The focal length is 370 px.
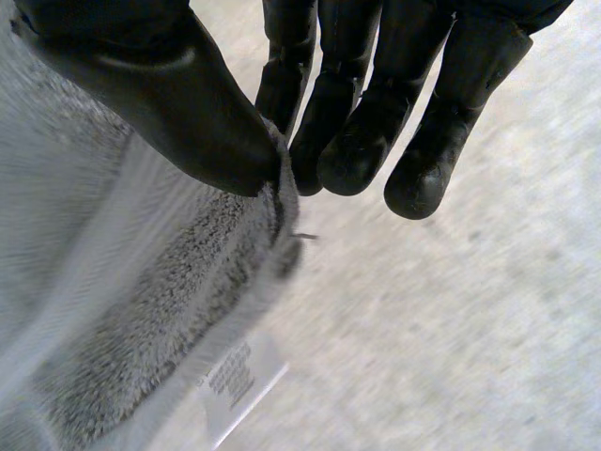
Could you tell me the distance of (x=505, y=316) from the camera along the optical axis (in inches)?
19.51

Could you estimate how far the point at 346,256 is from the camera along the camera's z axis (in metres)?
0.530

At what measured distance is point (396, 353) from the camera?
50.1cm

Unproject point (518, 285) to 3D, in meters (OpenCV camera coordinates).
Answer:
(0.302, 0.085, 0.500)

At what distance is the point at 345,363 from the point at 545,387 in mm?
260

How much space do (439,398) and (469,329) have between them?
100 millimetres

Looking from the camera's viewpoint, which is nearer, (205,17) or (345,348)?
(345,348)

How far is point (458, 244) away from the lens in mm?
517

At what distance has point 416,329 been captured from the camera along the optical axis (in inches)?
19.85

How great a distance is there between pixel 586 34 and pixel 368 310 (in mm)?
523

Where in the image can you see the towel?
[142,311]

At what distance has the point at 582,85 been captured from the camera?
53.7 centimetres

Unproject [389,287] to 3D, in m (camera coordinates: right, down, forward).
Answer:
(0.129, 0.091, 0.517)

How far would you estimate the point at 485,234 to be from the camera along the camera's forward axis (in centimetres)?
51.6

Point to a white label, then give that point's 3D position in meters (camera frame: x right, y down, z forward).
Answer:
(239,381), at (-0.080, 0.221, 0.514)

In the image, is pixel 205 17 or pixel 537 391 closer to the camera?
pixel 537 391

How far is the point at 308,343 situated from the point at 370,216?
199 millimetres

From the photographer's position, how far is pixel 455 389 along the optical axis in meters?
0.487
